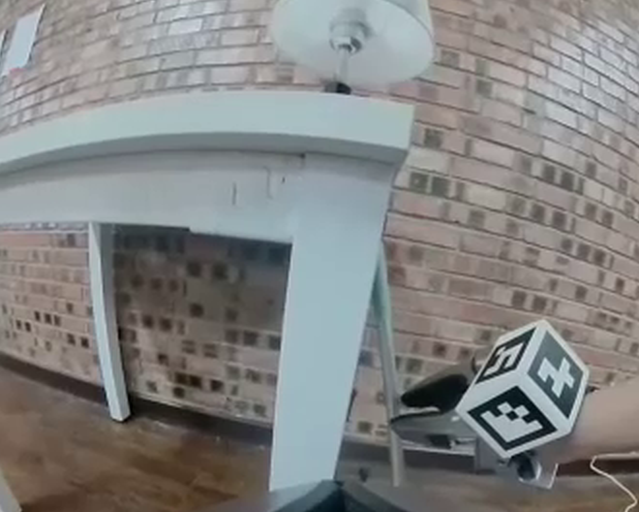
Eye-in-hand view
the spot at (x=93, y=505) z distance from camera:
46.3 centimeters
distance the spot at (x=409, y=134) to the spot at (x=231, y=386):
89.4 centimeters
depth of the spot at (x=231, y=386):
83.2 centimeters
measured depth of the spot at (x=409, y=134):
13.5 centimeters
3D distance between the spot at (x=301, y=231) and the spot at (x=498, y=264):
75.1 centimeters
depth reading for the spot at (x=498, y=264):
73.2 centimeters
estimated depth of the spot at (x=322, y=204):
16.9 centimeters
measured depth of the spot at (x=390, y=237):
76.3 centimeters
